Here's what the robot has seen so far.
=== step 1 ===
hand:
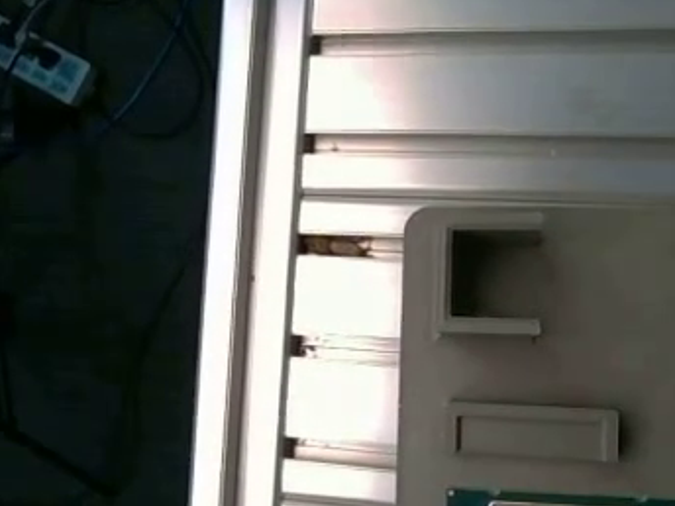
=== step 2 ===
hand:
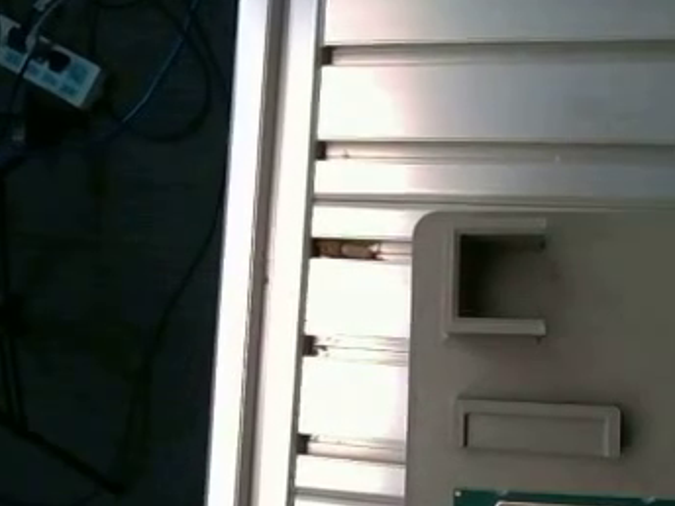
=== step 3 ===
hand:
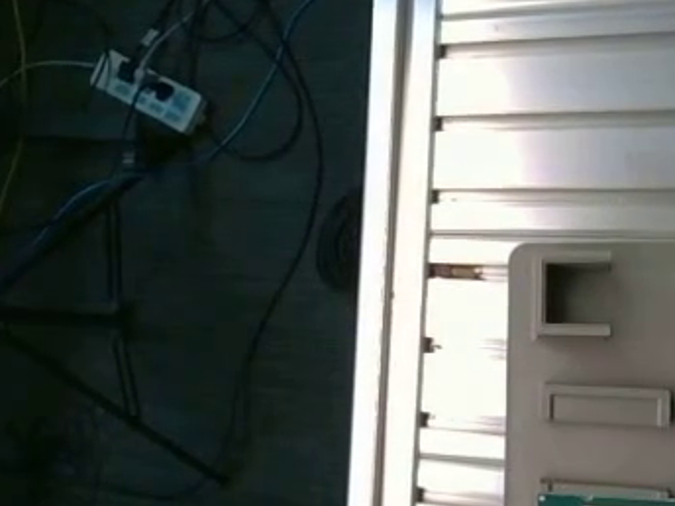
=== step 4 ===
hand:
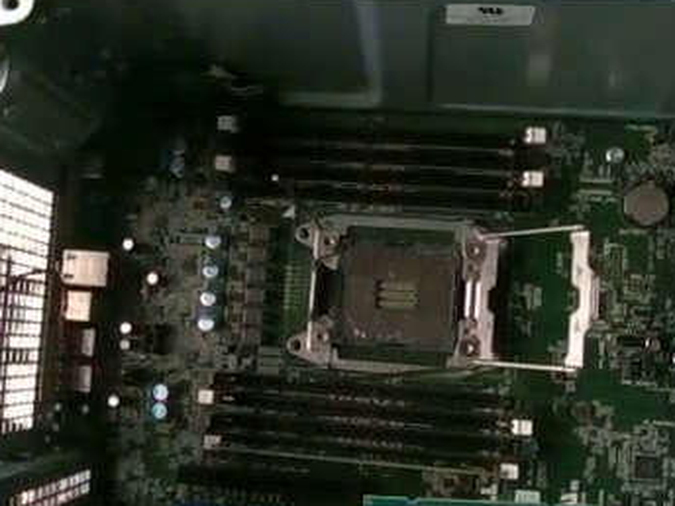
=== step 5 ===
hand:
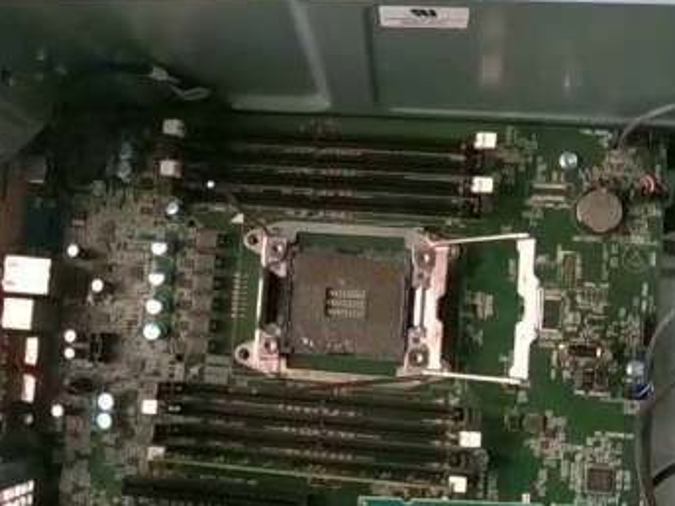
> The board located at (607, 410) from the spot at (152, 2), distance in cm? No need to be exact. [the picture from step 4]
About 27 cm
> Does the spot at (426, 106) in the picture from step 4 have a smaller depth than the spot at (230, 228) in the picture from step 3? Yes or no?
Yes
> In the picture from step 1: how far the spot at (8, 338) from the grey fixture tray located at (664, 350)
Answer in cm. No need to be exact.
About 109 cm
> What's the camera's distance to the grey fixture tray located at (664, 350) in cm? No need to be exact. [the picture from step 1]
About 25 cm
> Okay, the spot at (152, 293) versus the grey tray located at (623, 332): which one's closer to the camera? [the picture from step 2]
The grey tray located at (623, 332)
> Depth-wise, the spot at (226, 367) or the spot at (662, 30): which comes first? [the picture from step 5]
The spot at (662, 30)
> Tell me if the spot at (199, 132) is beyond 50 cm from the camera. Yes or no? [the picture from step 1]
Yes
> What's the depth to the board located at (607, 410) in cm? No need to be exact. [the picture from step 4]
About 36 cm
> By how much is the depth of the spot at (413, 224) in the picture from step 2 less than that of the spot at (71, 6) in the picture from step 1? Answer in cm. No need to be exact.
89 cm
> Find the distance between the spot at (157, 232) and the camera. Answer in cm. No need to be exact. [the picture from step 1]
About 110 cm
